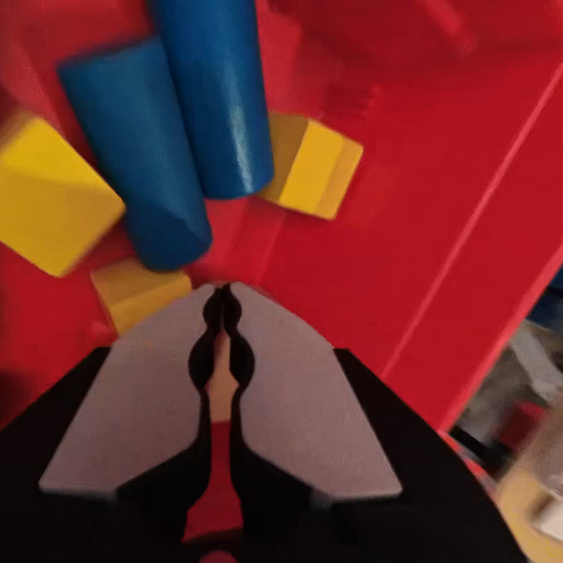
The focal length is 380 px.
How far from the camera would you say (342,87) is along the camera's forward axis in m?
0.16

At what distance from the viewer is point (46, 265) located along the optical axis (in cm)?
9.6

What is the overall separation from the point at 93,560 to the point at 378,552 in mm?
41

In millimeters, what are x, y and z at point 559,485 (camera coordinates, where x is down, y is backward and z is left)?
(109, -216, -143)

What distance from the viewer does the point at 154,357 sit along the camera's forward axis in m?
0.09

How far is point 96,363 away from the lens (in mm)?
82

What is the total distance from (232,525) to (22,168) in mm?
158

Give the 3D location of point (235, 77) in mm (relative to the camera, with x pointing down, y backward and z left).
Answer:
(-57, -111, 15)

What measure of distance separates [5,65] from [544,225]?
0.16 metres

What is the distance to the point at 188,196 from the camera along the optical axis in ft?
0.39

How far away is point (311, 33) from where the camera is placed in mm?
151

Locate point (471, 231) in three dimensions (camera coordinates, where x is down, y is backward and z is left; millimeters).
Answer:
(-15, -134, -59)

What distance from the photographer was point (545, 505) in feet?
0.78

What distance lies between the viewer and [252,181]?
12.9 centimetres

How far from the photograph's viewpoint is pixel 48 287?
0.420 feet

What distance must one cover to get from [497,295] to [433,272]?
20 mm
